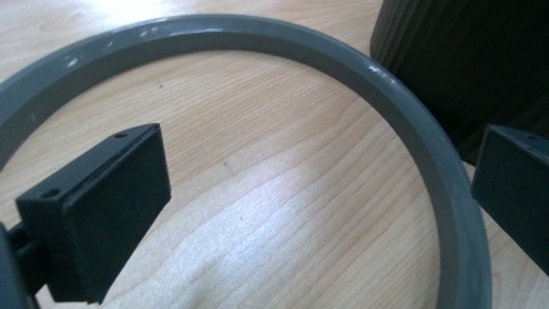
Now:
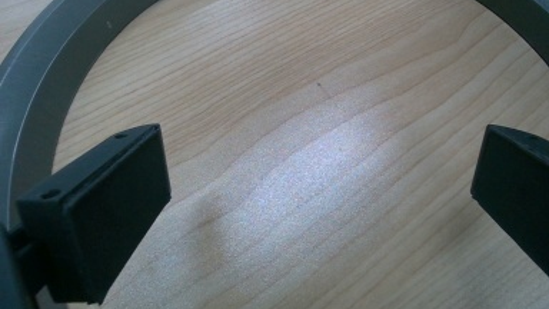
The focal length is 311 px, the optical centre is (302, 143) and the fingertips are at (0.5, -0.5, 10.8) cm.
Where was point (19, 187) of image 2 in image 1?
out of view
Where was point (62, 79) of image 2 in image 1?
out of view
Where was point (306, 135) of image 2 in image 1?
[213, 208]
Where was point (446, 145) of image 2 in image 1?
[326, 208]
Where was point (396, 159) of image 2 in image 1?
[286, 223]
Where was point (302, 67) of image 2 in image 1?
[211, 149]
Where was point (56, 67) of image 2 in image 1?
out of view
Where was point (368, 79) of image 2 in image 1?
[265, 157]
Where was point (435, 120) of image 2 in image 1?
[318, 189]
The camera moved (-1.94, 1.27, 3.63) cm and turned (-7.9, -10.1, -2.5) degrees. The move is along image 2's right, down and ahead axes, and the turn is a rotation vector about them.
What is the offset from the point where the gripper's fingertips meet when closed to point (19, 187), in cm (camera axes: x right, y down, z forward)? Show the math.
Same point in image 1: out of view, so can't triangulate
Estimated depth ≈ 10.5 cm
Right of the camera = (x − centre x) × depth / focal length = (19 − 302) × 10.5 / 311 = -9.6 cm
Down from the camera = (y − centre y) × depth / focal length = (187 − 143) × 10.5 / 311 = 1.5 cm
From the fingertips = (right, down, depth) − fingertips = (-9.6, 1.5, 10.5) − (0.5, -0.5, 10.8) = (-10.1, 2.0, -0.3) cm
Is that point where the fingertips would close? no
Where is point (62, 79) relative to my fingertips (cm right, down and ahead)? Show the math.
Same point in image 1: out of view, so can't triangulate
Estimated depth ≈ 12.8 cm
Right of the camera = (x − centre x) × depth / focal length = (62 − 302) × 12.8 / 311 = -9.9 cm
Down from the camera = (y − centre y) × depth / focal length = (79 − 143) × 12.8 / 311 = -2.6 cm
From the fingertips = (right, down, depth) − fingertips = (-9.9, -2.6, 12.8) − (0.5, -0.5, 10.8) = (-10.4, -2.1, 2.0) cm
Is that point where the fingertips would close? no
